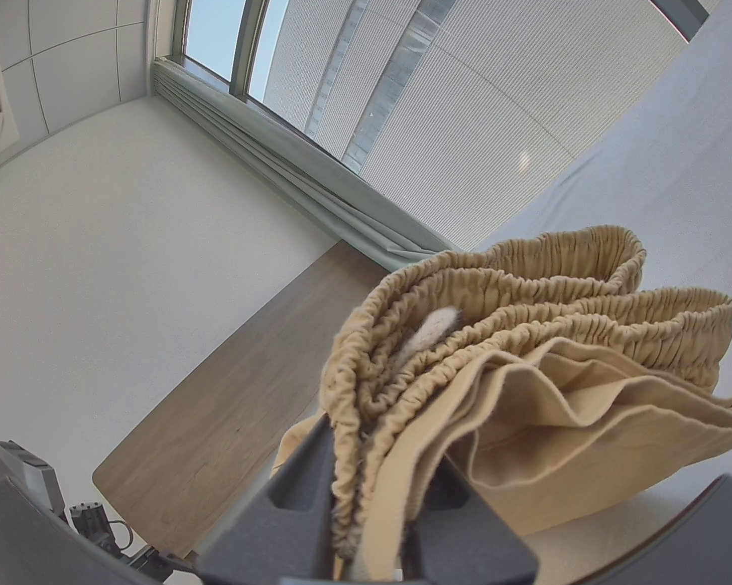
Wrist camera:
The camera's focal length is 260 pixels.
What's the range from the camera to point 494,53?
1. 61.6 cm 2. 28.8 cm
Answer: 1
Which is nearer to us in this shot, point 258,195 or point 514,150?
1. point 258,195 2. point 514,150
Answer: 2
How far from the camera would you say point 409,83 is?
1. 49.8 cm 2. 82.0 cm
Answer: 2
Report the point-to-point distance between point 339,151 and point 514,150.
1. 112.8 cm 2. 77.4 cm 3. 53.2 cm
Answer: 2
